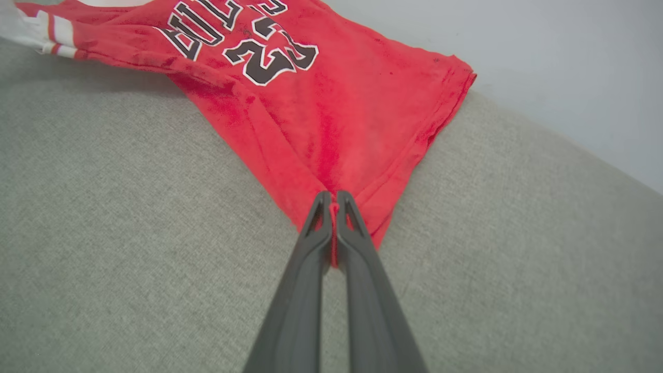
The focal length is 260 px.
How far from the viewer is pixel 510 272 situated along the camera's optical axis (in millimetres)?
176

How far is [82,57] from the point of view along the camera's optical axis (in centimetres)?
21.4

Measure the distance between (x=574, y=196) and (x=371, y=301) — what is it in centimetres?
27.2

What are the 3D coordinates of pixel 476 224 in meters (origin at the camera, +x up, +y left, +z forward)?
(-0.033, -0.112, 0.191)

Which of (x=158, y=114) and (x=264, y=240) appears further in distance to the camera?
(x=158, y=114)

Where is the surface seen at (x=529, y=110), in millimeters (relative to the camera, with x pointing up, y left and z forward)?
(121, -337, 417)

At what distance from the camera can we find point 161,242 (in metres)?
0.161

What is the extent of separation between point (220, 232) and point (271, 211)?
0.035 m

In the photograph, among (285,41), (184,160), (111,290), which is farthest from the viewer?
(285,41)

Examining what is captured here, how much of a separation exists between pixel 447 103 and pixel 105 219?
0.299 metres

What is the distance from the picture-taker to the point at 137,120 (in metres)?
0.204

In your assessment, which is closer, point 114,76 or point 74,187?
point 74,187

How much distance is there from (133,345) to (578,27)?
55.9 cm

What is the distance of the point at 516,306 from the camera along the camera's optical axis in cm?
16.5

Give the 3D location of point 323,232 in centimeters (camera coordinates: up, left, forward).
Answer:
(-1.6, 0.2, 8.1)

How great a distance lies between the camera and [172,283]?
0.495ft

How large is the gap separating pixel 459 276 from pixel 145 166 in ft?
0.781

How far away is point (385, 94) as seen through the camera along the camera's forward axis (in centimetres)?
24.4

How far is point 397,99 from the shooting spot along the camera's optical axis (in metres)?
0.244

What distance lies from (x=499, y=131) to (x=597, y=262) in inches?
5.51

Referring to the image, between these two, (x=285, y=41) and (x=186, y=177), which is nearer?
(x=186, y=177)

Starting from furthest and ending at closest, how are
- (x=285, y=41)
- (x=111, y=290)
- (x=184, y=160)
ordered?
(x=285, y=41), (x=184, y=160), (x=111, y=290)

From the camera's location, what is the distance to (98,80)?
22.3 cm
